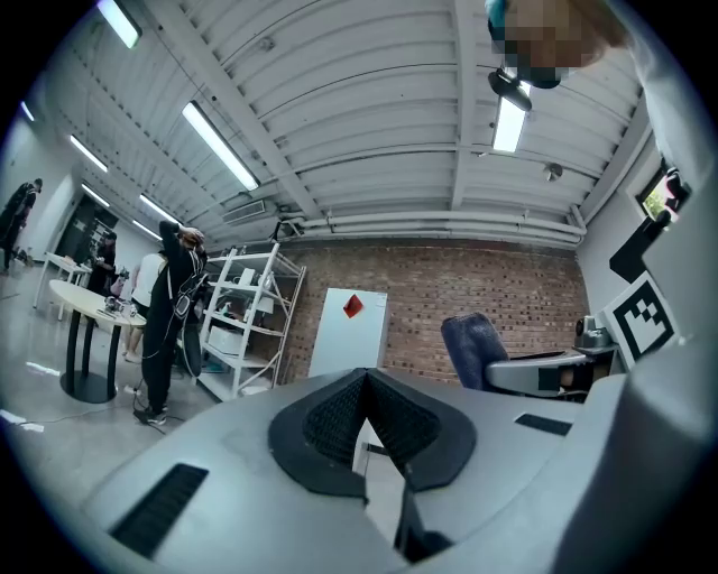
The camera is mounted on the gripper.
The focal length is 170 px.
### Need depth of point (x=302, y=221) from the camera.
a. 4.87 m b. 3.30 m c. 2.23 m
c

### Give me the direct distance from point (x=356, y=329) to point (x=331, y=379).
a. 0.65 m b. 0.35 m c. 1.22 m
c

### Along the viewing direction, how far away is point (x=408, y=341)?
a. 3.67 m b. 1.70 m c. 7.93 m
b

